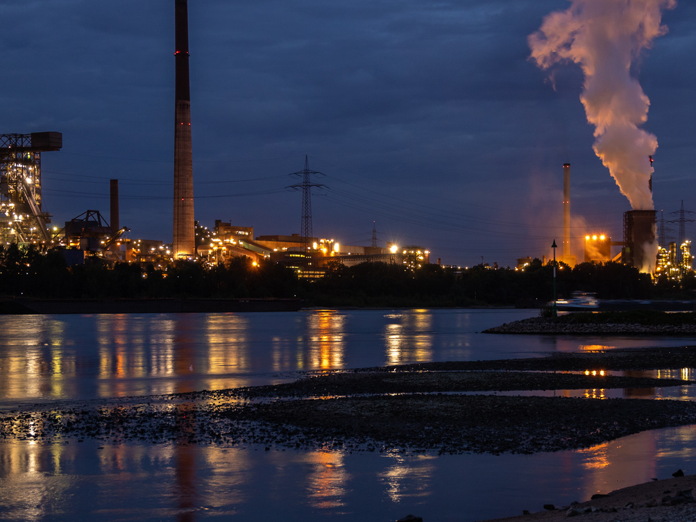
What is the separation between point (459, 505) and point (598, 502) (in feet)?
5.90

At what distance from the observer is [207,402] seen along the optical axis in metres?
21.7

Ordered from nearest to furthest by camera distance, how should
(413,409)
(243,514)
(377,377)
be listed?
(243,514) → (413,409) → (377,377)

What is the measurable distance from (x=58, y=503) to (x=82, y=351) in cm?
3671

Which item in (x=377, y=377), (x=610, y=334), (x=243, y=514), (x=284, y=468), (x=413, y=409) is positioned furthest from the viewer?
(x=610, y=334)

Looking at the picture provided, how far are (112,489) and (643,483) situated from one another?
7.71 meters

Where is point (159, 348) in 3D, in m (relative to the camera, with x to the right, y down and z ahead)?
(-11.20, 5.27, 48.53)

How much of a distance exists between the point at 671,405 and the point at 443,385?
7.24m

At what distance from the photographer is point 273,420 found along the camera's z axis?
59.6ft

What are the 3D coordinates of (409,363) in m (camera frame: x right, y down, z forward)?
(2.69, 4.47, 35.00)

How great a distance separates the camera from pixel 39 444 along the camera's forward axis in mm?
15730

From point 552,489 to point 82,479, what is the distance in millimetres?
7182

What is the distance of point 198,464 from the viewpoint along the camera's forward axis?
13659 millimetres

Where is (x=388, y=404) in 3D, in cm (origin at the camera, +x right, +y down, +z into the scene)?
(99, 351, 1966)

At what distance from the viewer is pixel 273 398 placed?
73.5ft

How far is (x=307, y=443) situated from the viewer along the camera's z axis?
50.2 ft

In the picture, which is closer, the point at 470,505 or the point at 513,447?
the point at 470,505

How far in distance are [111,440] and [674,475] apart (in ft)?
34.4

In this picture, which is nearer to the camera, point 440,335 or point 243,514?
point 243,514

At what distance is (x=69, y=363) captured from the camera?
37617 millimetres

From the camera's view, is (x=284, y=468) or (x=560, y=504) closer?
(x=560, y=504)

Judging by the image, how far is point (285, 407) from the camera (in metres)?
20.0

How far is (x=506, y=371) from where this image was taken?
1145 inches
